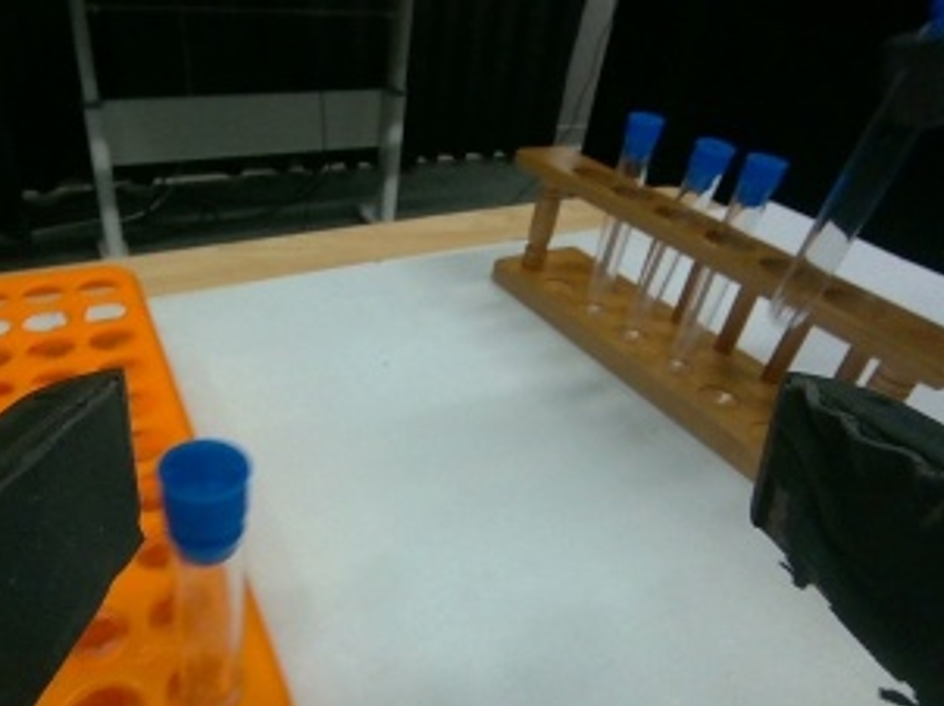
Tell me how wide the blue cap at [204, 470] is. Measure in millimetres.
14 mm

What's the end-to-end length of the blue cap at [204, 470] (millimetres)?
22 mm

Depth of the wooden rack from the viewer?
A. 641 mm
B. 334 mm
B

